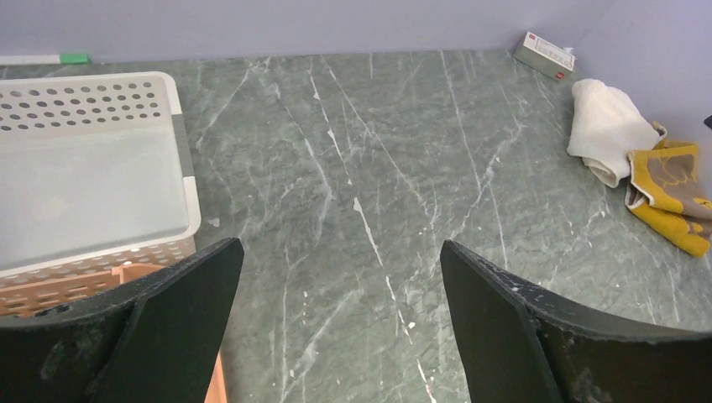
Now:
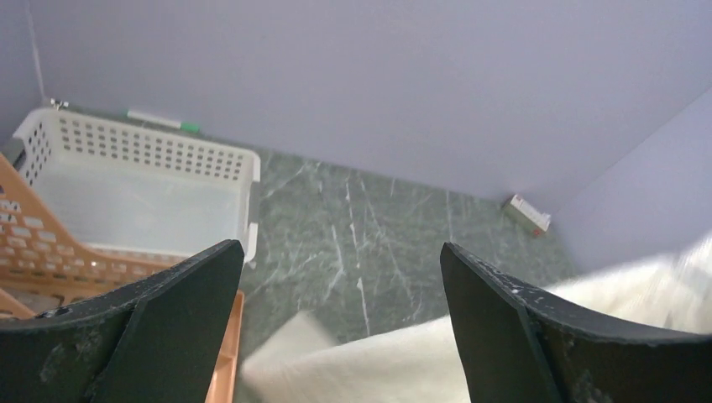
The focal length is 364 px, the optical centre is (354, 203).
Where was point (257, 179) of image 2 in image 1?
[176, 109]
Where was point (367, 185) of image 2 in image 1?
[338, 72]
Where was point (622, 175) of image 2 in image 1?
out of view
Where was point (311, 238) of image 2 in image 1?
[282, 163]
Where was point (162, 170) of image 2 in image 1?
[51, 131]
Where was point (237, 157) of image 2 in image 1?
[142, 85]
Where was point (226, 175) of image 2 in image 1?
[142, 113]
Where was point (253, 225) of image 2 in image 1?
[187, 176]
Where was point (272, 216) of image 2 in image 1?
[224, 150]
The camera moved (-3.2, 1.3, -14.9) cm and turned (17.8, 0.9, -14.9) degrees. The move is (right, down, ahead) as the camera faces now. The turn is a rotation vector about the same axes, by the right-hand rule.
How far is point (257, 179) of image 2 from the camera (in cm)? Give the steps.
In image 1: (176, 109)
Lens distortion: small
With the camera's turn undone = (176, 109) rotated by (-17.8, -0.9, 14.9) degrees = (192, 181)
Disparity in x = 192 − 257 = -65 px
Pixels from centre = 192 − 354 = -162 px
Depth = (focal length × move right − pixels from centre × move ahead) ÷ disparity = (364 × (-3.2) − (-162) × (-14.9)) ÷ (-65) = (-1164.8 − 2413.8) ÷ (-65) = -3578.6 ÷ (-65) = 55.1 cm
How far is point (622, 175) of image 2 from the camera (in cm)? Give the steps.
In image 1: out of view, so can't triangulate
Estimated depth ≈ 87.7 cm
